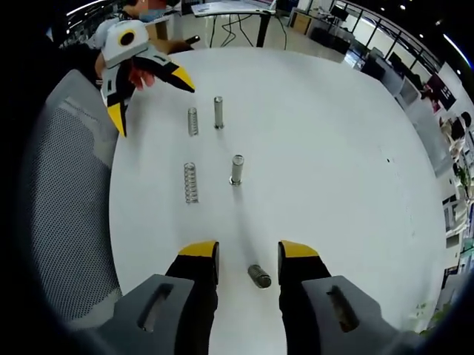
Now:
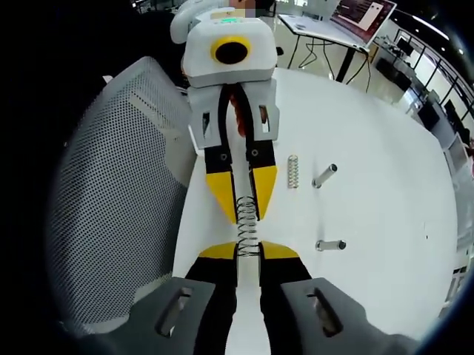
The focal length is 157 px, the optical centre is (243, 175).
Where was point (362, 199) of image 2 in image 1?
[278, 127]
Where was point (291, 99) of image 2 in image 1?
[195, 70]
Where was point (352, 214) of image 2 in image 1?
[268, 142]
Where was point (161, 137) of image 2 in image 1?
[88, 131]
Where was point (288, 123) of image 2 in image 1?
hidden
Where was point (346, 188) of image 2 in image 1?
[256, 121]
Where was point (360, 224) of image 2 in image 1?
[282, 149]
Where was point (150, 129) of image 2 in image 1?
[79, 126]
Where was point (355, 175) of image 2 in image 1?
[265, 109]
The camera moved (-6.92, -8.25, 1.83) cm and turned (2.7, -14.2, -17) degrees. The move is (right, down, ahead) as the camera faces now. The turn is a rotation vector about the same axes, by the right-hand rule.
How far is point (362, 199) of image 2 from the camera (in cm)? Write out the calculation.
In image 1: (278, 127)
Lens distortion: too large to triangulate
Depth ≈ 21.6 cm
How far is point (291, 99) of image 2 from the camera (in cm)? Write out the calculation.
In image 1: (195, 70)
Lens distortion: too large to triangulate
Depth ≈ 31.7 cm
